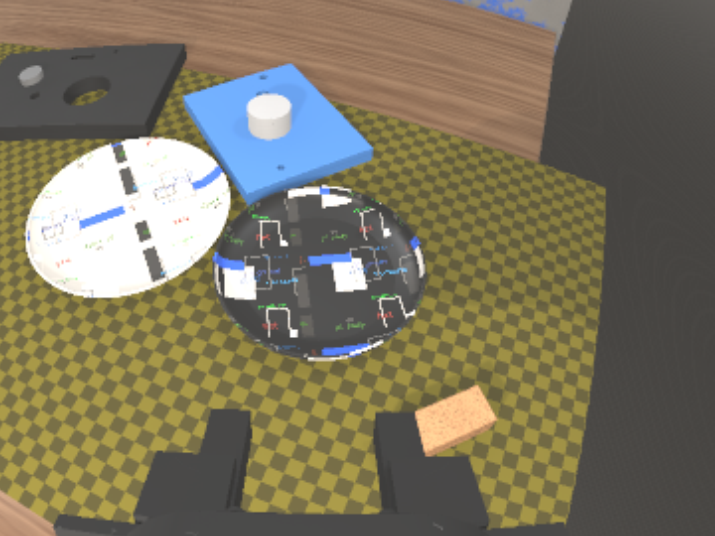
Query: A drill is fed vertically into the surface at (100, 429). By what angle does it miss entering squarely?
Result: Approx. 0°.
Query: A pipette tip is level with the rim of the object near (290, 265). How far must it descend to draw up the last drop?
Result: Approx. 13 millimeters.
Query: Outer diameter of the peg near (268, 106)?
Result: Approx. 34 millimeters.
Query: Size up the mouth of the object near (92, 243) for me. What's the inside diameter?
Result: Approx. 152 millimeters.
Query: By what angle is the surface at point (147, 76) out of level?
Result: Approx. 0°.
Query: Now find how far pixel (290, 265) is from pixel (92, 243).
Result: Approx. 145 millimeters.
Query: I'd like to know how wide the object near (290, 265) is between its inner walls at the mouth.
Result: Approx. 134 millimeters.
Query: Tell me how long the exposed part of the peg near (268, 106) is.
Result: Approx. 20 millimeters.
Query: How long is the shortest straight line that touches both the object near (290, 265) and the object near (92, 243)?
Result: Approx. 5 millimeters.
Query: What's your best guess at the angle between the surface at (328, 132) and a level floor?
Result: Approx. 0°.
